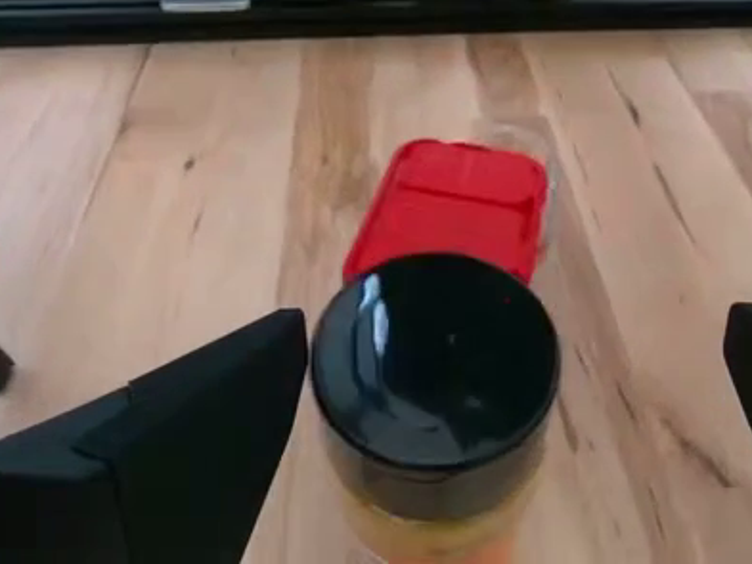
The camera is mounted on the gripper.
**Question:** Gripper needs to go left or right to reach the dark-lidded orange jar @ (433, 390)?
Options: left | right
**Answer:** left

